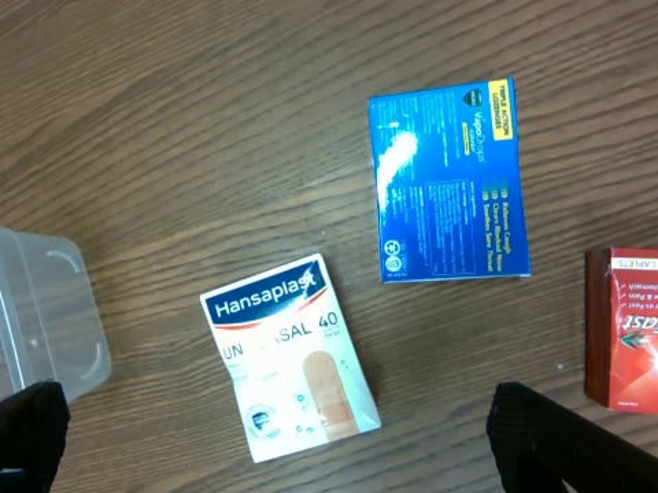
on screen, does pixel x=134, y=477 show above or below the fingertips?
below
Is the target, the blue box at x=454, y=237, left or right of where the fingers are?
right
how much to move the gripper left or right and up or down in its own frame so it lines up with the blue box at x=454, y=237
right: 10.4 cm; down: 3.1 cm
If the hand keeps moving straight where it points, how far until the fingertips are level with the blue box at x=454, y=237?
around 16.2 cm
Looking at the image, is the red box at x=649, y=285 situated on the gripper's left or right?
right
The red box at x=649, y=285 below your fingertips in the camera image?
no
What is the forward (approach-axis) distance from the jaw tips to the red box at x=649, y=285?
around 13.0 cm
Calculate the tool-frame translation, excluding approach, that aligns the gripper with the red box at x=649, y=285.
right: 19.7 cm; down: 4.4 cm
